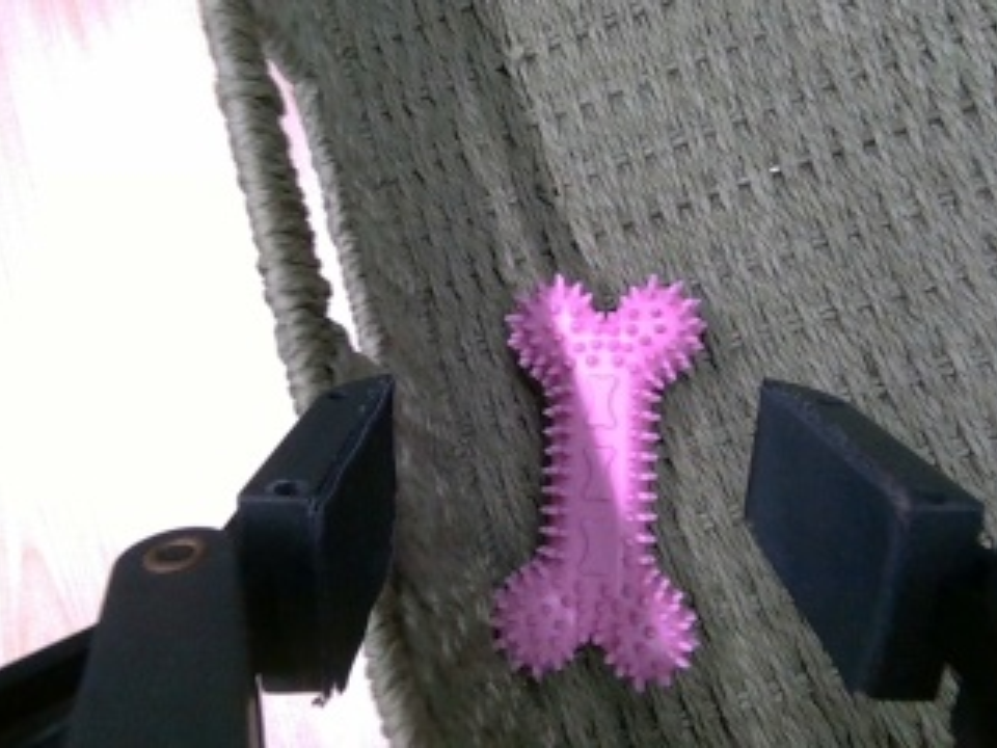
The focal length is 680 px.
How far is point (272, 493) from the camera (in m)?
0.068
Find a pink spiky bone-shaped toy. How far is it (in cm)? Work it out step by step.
Location: (593, 596)
Edge pixels: (596, 642), (602, 312)
Span in the image = sqrt((602 - 596)^2 + (642 - 312)^2) = 330 px
True span: about 9.4 cm
Distance from the camera = focal length * true span / span in the image = 680 * 9.4 / 330 = 19.4 cm
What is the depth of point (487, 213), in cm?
23.8
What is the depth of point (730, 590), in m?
0.210
